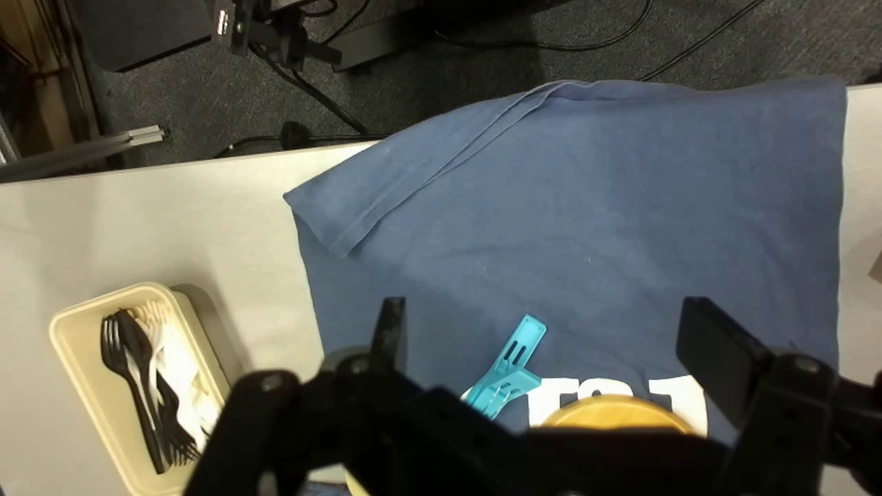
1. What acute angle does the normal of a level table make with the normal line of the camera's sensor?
19°.
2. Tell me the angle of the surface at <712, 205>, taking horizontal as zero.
3°.
